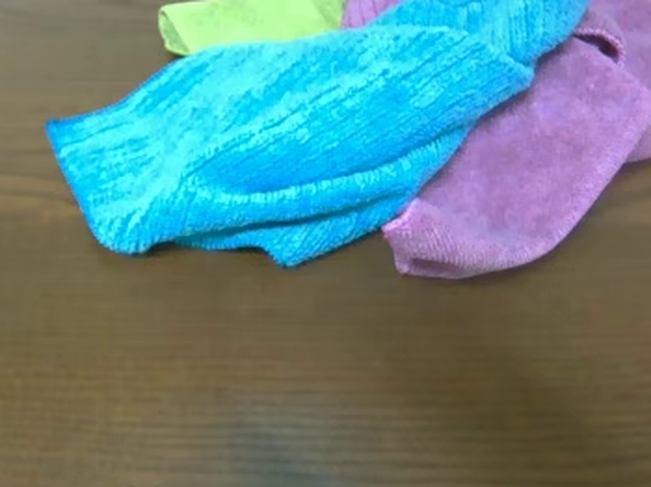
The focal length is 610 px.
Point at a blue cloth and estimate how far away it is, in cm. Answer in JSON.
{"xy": [279, 140], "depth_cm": 26.7}
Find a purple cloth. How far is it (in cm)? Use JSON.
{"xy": [605, 112], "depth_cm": 32.0}
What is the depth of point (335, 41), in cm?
29.1
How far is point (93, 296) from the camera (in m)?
0.274
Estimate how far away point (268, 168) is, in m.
0.268
